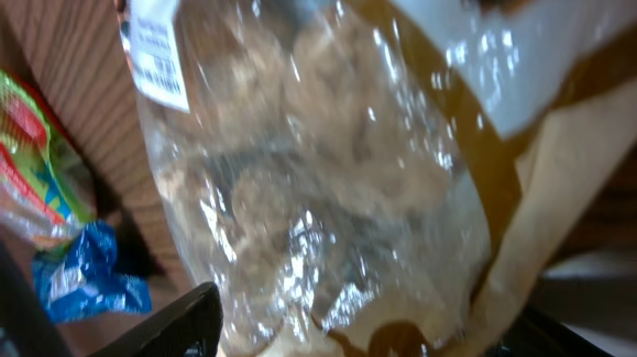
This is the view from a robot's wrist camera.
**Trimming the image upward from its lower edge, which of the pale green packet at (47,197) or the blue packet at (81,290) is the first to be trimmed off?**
the blue packet

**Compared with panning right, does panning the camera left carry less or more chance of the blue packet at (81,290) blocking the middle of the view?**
more

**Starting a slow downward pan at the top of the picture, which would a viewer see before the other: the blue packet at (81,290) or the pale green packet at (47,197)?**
the pale green packet

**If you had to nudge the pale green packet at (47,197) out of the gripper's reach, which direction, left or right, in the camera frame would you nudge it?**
left

